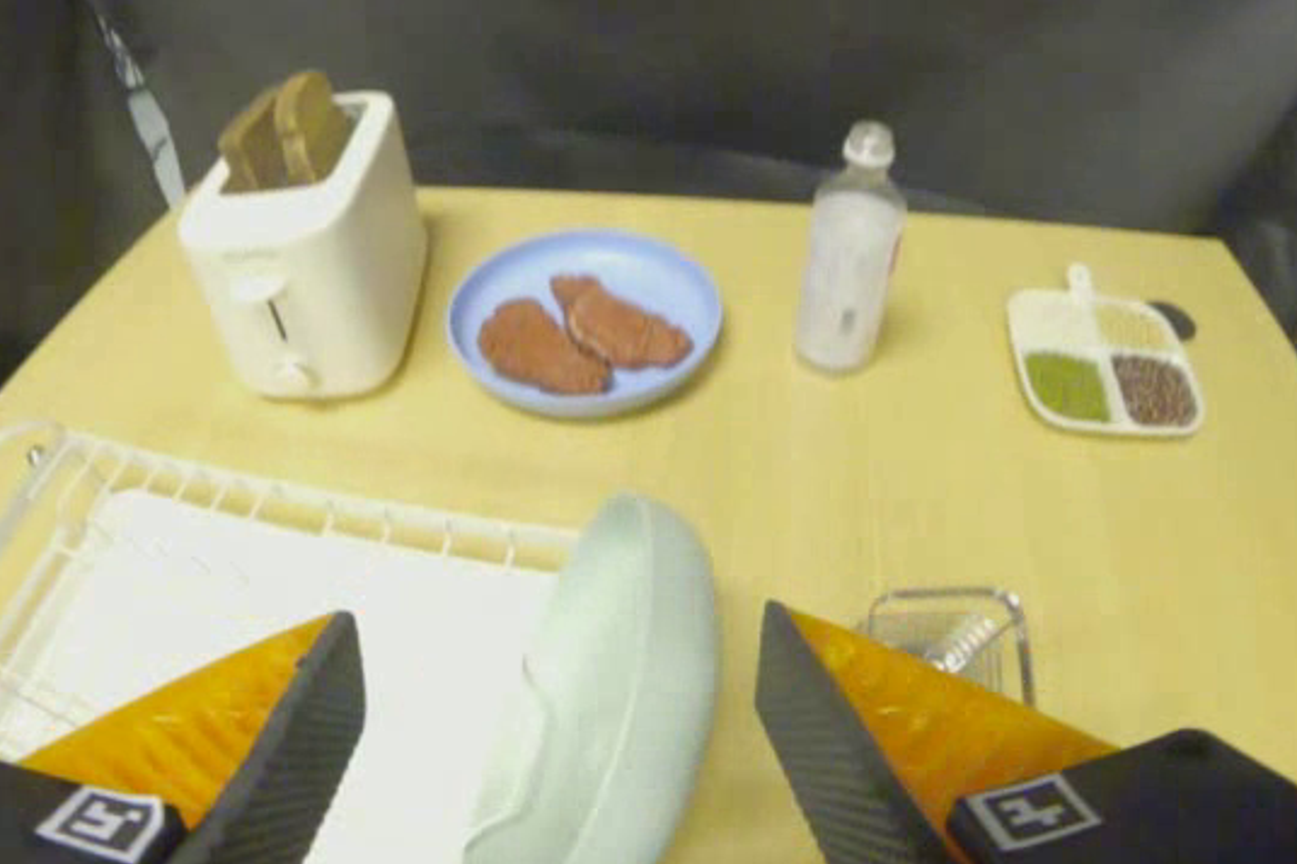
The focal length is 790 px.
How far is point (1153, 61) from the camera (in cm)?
60.9
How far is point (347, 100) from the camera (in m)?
0.630
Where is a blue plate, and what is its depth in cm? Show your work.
Pixel: (649, 277)
Edges: (448, 324), (719, 324)
Size in pixels = 719 - 448 = 271 px
True size ~ 20.2 cm
Depth = focal length * true size / size in pixels = 790 * 20.2 / 271 = 58.9 cm
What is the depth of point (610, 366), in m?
0.547
